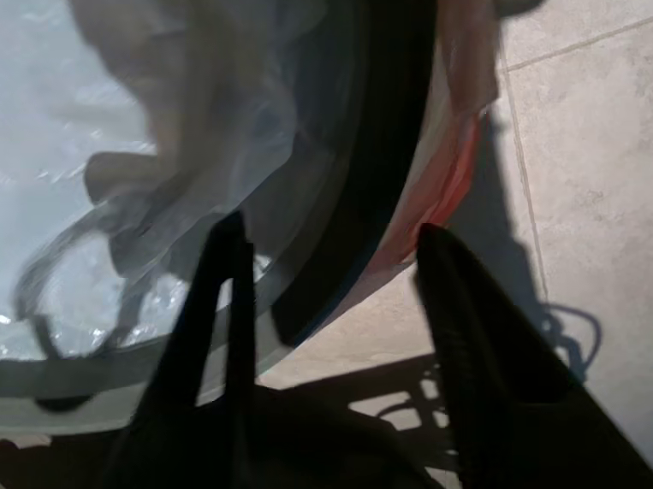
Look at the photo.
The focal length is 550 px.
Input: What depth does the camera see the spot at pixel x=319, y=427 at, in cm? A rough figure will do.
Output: roughly 65cm
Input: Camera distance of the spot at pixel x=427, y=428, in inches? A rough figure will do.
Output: roughly 26in
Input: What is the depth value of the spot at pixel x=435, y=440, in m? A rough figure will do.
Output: roughly 0.67m
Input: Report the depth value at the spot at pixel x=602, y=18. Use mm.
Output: roughly 378mm
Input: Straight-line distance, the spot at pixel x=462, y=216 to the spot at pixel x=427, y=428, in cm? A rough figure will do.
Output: roughly 30cm
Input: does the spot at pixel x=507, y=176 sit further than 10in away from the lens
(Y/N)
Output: Y
